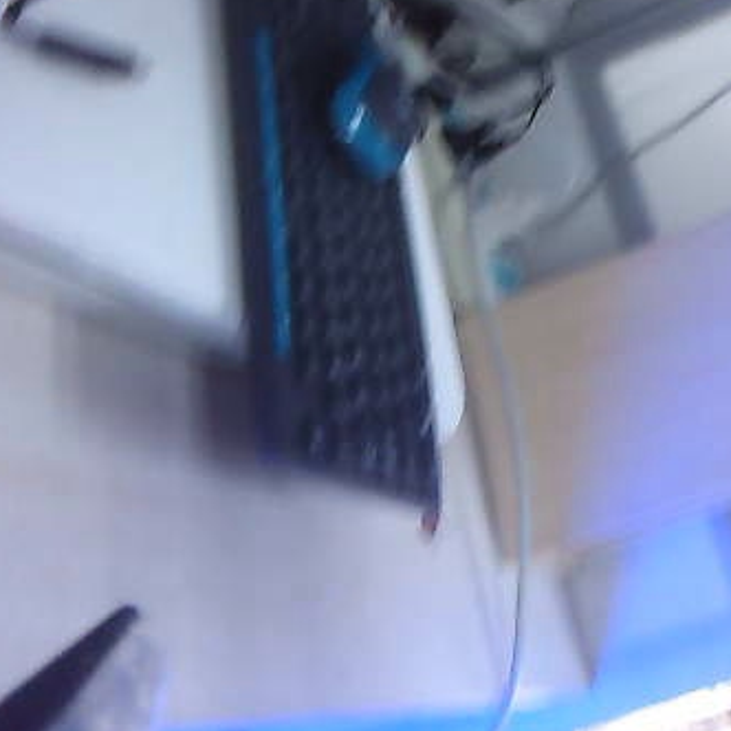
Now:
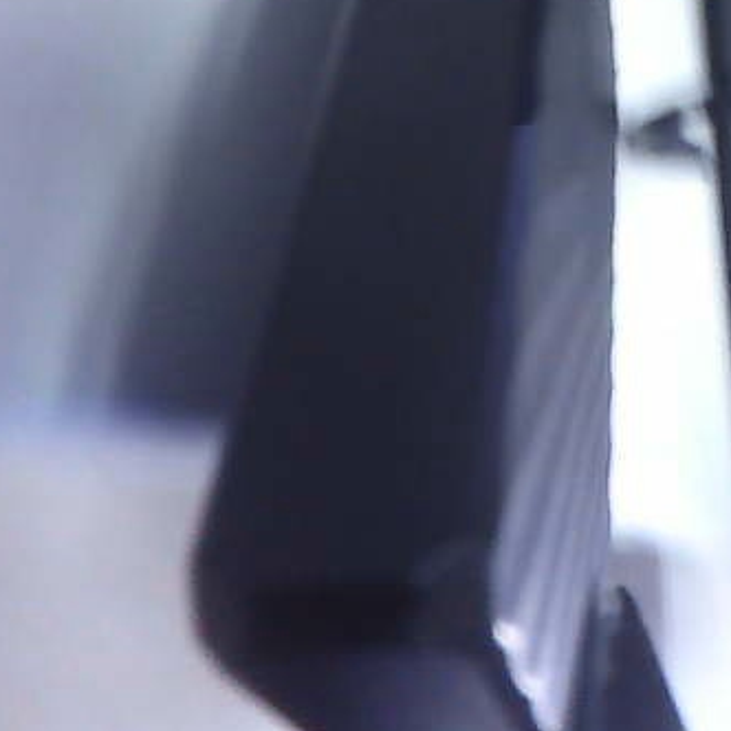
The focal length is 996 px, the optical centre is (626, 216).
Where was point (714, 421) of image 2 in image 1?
[196, 230]
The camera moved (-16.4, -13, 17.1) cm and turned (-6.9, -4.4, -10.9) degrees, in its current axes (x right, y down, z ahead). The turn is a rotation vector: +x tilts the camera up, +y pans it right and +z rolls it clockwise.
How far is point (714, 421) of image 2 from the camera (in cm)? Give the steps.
Match in image 1: (196, 230)
Lens distortion: small
With the camera's turn undone = (196, 230) rotated by (6.9, 4.4, 10.9) degrees = (296, 39)
Shift in x = 296 - 714 = -418 px
Pixels from centre = 296 - 626 = -330 px
Depth = (focal length × move right - pixels from centre × move ahead) / shift = (996 × (-16.4) - (-330) × 17.1) / (-418) = (-16334.4 - (-5643)) / (-418) = -10691.4 / (-418) = 25.6 cm
